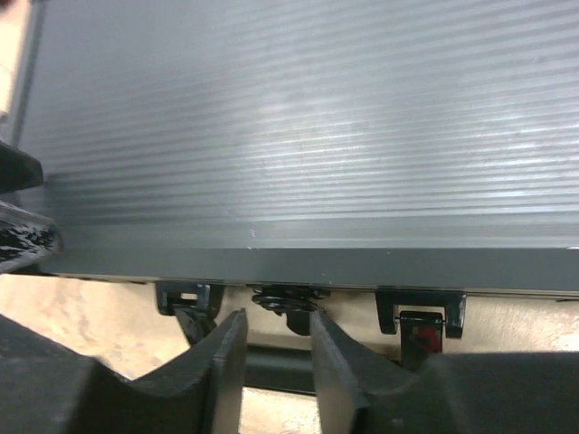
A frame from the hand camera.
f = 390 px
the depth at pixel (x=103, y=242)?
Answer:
17.2 cm or so.
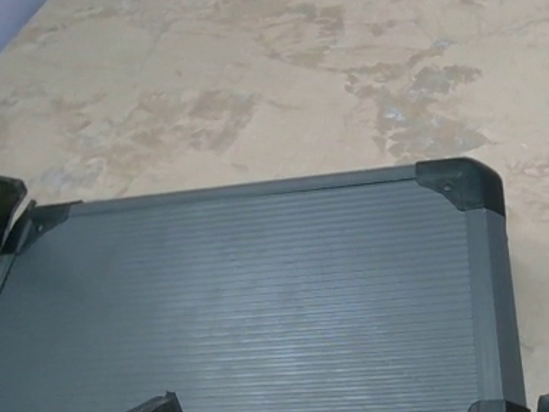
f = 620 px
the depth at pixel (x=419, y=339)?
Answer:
29.6 cm or so.
